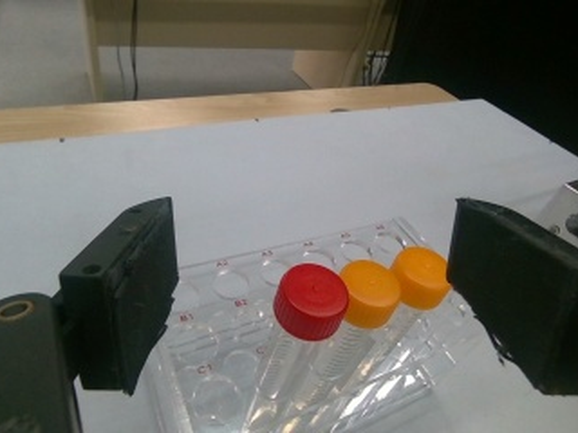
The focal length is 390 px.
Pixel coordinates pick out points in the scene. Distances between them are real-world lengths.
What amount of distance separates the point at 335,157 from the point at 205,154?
136 millimetres

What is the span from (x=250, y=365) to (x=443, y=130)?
0.455m

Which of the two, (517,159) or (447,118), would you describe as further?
(447,118)

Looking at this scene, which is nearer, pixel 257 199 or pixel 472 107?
pixel 257 199

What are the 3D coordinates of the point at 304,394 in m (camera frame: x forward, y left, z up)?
(0.152, -0.006, -0.069)

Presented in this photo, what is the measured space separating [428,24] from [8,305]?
1.559 meters

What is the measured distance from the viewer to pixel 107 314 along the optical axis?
65mm

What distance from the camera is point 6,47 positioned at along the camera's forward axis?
78.54 inches

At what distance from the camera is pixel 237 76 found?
7.147ft

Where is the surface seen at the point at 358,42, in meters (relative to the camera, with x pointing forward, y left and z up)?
(1.795, -0.316, 0.794)

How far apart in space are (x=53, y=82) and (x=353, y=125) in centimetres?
186.2

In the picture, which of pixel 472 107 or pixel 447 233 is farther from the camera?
pixel 472 107

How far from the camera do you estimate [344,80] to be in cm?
192.3

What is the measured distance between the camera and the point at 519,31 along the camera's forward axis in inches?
42.08

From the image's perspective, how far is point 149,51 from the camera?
2.205 metres

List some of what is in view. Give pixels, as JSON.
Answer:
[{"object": "clear rack", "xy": [251, 379]}]

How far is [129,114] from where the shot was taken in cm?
44.1

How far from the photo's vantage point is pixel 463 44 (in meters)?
1.244
